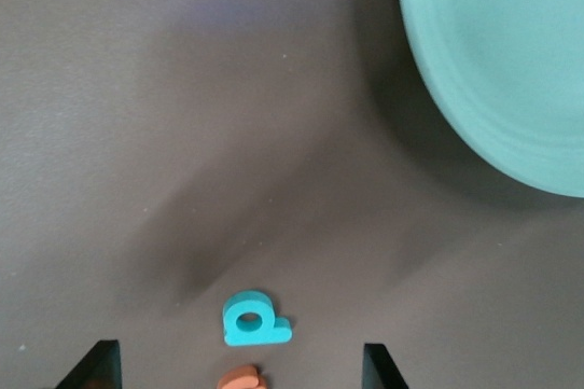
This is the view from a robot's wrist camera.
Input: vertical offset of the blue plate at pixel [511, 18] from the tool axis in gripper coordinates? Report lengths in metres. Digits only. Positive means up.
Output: 0.13
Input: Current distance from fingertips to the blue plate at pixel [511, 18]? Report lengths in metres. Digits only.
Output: 0.17
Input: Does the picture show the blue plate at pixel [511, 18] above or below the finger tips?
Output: above
